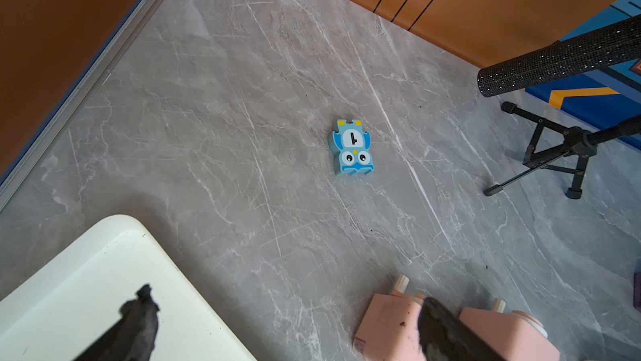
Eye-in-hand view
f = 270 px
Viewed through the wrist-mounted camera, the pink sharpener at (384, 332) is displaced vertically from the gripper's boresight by 0.162 metres down.
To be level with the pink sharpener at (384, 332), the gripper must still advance 0.096 metres.
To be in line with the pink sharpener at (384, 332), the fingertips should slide 0.088 metres to the right.
